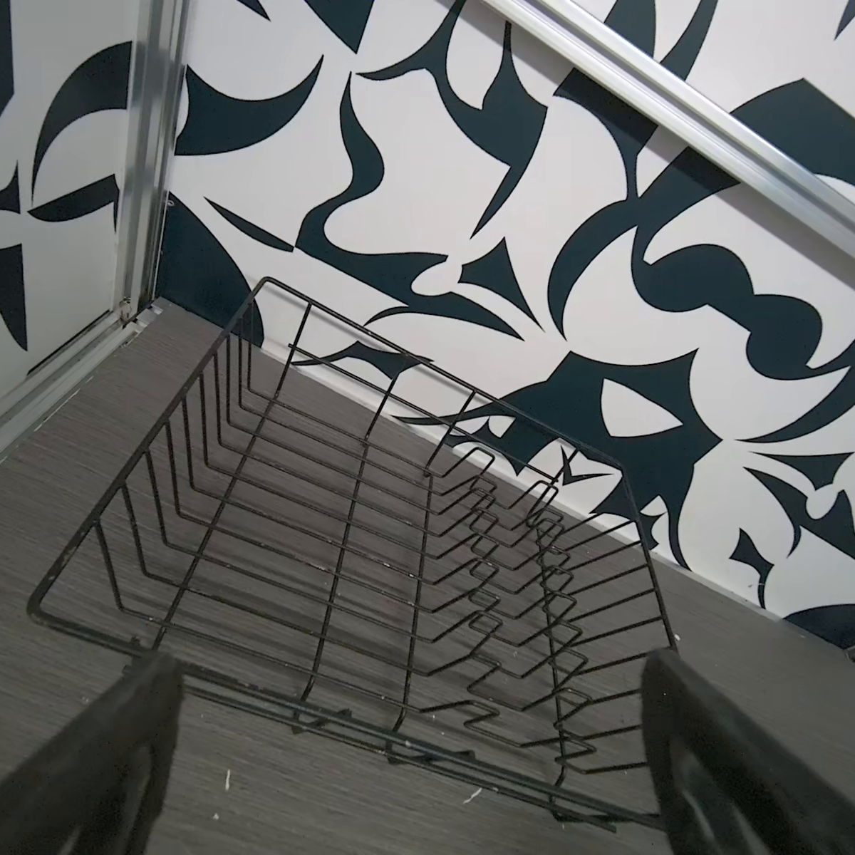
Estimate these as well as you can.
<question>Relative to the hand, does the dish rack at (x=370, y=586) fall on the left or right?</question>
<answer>left</answer>
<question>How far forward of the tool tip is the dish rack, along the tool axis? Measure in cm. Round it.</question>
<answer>25 cm</answer>
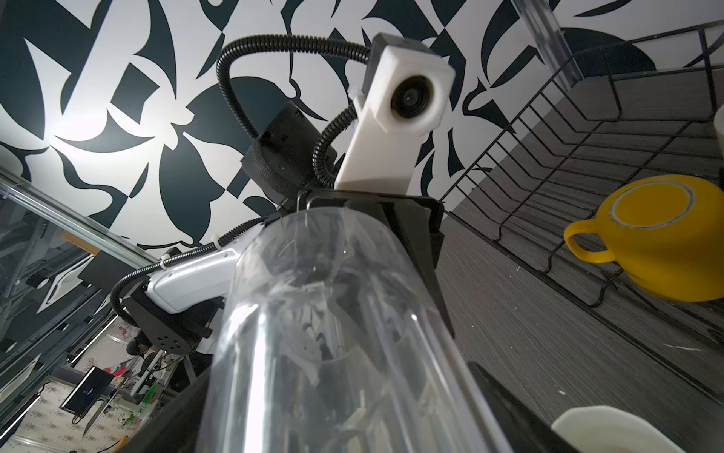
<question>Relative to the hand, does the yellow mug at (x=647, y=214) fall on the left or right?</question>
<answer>right</answer>
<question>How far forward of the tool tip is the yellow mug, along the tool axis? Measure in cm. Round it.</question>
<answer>14 cm</answer>
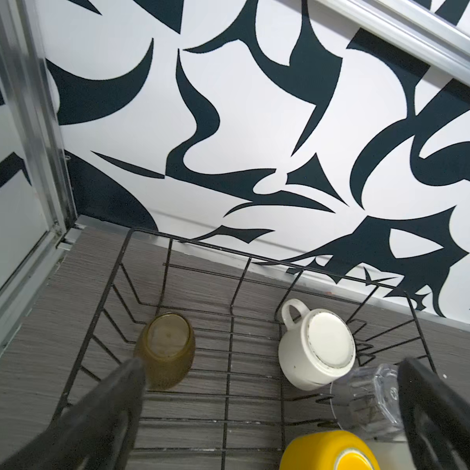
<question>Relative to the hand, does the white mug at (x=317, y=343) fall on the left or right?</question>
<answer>right</answer>
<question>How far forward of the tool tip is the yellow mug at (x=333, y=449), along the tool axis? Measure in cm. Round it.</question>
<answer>7 cm</answer>
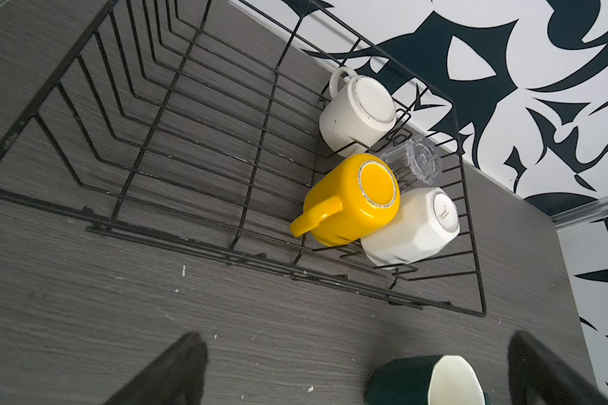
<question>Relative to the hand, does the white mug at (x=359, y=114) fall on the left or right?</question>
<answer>right</answer>
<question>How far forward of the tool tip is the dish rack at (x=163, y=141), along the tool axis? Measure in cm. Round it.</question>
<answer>25 cm</answer>
